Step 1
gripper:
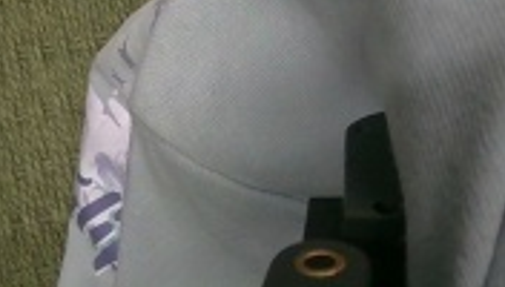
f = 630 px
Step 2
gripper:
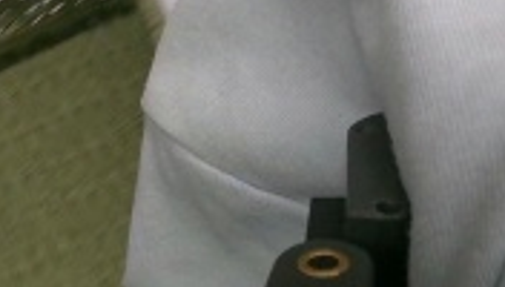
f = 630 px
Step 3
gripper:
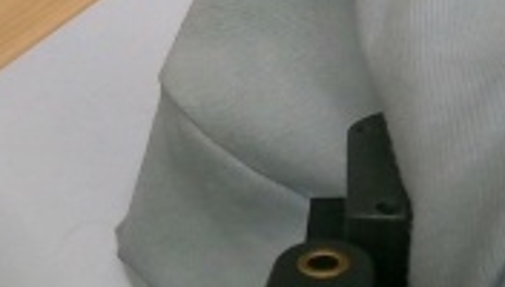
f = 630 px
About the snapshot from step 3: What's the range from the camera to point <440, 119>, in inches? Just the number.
3.1
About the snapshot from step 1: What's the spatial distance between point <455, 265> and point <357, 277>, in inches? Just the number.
0.4
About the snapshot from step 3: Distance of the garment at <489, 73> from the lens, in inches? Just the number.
3.1
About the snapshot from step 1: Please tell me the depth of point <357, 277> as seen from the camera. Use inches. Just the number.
2.8
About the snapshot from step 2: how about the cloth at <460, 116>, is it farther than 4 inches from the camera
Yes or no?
No
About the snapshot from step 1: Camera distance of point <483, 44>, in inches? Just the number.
2.9
